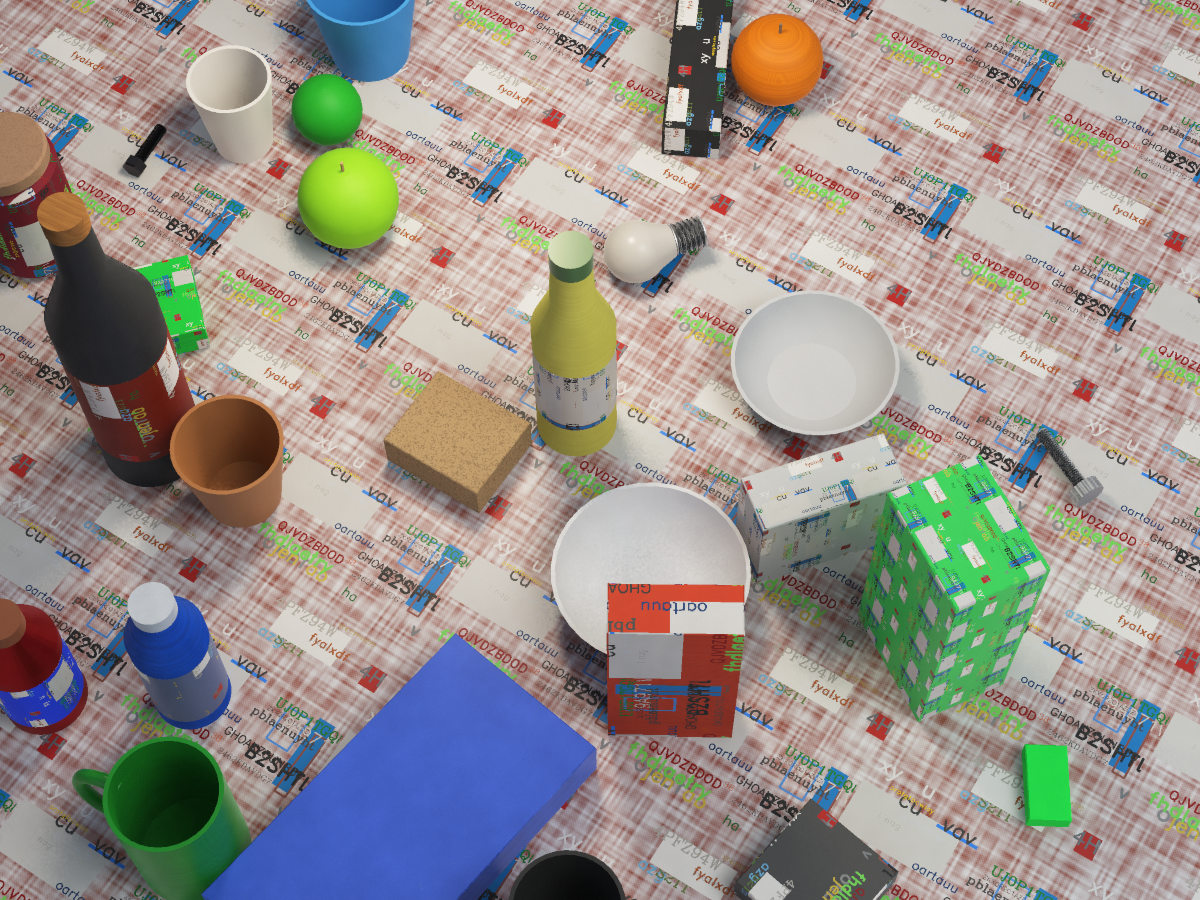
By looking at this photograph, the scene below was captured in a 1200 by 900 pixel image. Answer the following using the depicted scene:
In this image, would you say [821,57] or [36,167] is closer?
[36,167]

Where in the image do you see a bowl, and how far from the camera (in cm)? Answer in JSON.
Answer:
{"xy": [815, 362], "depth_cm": 161.9}

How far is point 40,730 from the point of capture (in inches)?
58.20

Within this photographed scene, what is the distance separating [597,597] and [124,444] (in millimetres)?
355

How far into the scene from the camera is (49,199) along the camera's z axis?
1.336m

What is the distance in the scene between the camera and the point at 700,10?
1741mm

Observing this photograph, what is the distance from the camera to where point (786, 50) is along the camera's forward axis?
1.685 m

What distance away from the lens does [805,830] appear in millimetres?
1420

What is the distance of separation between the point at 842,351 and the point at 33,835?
685 millimetres

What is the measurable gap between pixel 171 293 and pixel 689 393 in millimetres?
403

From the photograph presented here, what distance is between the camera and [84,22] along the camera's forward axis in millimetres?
1788

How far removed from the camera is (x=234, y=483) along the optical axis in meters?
1.574

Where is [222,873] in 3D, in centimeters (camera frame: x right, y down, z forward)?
(-24.7, 27.8, 139.5)

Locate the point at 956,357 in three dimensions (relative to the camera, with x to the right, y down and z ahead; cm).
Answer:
(27.2, -7.1, 162.5)

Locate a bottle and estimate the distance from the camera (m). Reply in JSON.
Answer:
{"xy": [175, 657], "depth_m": 1.389}

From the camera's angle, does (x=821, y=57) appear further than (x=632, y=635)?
Yes

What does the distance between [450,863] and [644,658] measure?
0.191 metres

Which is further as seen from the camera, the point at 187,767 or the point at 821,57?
the point at 821,57

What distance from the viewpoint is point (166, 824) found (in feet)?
4.756
